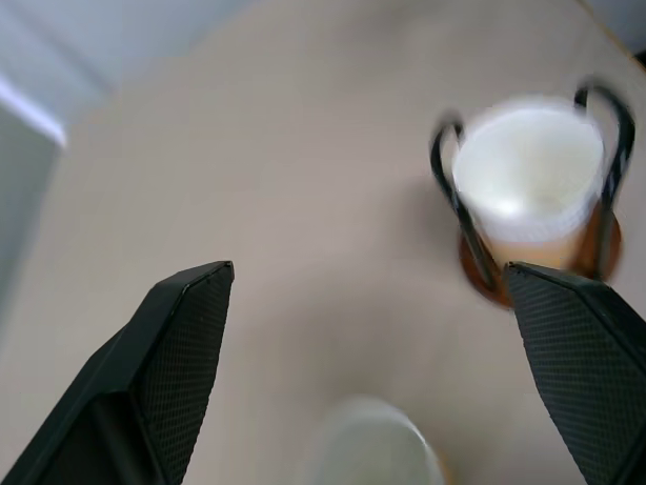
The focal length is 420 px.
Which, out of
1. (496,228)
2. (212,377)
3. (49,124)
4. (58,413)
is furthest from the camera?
(49,124)

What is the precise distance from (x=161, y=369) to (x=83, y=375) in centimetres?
1.1

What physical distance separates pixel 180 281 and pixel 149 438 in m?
0.028

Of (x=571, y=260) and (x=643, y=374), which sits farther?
(x=571, y=260)

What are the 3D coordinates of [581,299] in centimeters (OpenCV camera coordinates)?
(4.6, 1.0, 7.3)

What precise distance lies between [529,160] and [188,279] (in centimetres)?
20.9

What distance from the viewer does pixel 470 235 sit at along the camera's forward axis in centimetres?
24.3

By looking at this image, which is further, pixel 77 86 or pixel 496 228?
pixel 77 86

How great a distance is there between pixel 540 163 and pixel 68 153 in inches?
32.05

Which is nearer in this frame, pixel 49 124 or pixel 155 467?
pixel 155 467

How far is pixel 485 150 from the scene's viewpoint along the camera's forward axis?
9.14 inches

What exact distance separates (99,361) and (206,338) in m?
0.024

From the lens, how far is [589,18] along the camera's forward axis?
0.366 m

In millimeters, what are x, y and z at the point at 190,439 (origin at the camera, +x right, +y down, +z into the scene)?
(-24, 36, 75)

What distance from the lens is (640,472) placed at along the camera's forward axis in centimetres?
6.2

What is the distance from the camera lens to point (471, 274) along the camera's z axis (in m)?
0.302

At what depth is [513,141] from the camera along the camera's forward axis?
0.750 feet

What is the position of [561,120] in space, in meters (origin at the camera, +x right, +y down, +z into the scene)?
(0.123, -0.063, 0.212)

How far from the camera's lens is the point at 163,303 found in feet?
0.234

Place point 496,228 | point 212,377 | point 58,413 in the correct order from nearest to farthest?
point 58,413, point 212,377, point 496,228

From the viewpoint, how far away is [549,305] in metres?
0.083

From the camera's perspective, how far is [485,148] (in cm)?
23.2
